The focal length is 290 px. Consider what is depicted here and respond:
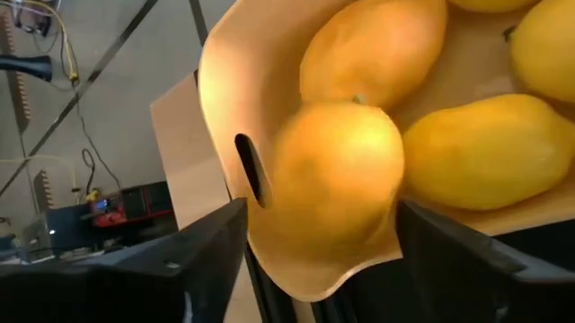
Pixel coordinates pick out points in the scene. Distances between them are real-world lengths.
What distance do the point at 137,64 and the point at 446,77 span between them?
6.585ft

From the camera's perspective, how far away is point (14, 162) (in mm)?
2997

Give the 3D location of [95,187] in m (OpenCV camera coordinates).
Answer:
(-1.467, 0.174, 2.175)

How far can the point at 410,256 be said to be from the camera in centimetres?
9.1

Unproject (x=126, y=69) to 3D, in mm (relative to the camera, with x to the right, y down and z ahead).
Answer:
(-1054, -614, 1855)

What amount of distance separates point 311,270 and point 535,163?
103 millimetres

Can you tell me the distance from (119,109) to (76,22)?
0.854 metres

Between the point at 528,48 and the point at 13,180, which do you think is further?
the point at 13,180

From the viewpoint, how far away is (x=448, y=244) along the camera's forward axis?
0.072 meters

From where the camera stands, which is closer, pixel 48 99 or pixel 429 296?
pixel 429 296

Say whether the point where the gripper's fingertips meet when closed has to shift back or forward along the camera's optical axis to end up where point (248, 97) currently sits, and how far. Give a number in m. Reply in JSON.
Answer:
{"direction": "forward", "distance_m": 0.067}

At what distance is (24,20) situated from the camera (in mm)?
2371

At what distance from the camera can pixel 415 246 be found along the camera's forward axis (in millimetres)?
87

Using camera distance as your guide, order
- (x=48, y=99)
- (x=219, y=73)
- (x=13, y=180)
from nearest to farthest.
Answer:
(x=219, y=73), (x=48, y=99), (x=13, y=180)

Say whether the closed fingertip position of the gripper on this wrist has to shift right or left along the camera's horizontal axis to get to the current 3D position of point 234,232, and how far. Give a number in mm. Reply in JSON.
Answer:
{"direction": "left", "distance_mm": 28}

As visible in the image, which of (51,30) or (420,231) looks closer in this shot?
(420,231)

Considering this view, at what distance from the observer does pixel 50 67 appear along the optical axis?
2365mm

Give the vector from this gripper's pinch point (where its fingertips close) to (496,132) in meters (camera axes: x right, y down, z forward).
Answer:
(0.073, -0.032, 0.007)

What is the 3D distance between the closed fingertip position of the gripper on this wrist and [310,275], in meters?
0.044

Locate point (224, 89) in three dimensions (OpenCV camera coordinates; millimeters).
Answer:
(-37, -43, 164)

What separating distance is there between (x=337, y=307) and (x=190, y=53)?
5.144 feet

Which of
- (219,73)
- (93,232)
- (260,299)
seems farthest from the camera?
(93,232)

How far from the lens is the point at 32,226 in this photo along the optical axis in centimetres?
155.9

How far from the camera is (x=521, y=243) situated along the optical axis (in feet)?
0.479

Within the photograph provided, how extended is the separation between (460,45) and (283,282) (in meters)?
0.149

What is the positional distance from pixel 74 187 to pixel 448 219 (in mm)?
2931

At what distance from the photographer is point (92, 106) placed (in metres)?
2.148
